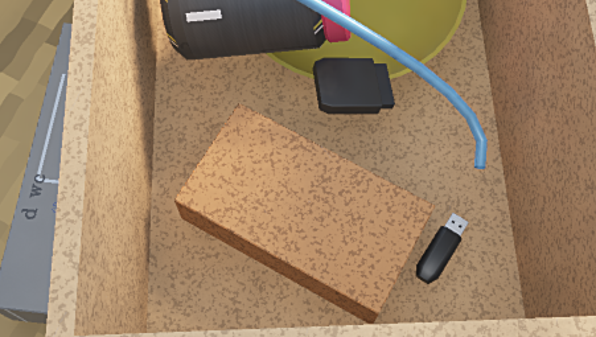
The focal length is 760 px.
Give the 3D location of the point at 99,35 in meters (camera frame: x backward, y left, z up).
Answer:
(-0.370, 0.096, 0.065)

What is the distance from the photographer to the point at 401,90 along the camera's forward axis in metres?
0.540

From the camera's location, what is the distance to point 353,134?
52.7 cm

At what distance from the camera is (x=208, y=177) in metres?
0.472

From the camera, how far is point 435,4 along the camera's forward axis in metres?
0.545

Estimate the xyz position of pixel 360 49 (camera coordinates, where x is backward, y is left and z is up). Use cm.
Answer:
(-54.7, -4.5, 8.5)

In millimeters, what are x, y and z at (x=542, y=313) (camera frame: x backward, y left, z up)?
(-450, -144, -86)

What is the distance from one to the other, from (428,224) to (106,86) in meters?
0.233

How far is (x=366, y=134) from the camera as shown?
0.527 meters

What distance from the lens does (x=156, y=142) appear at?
523 mm

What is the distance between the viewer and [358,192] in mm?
470

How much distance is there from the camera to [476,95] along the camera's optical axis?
1.769 feet

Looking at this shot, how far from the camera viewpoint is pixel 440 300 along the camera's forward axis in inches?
19.10
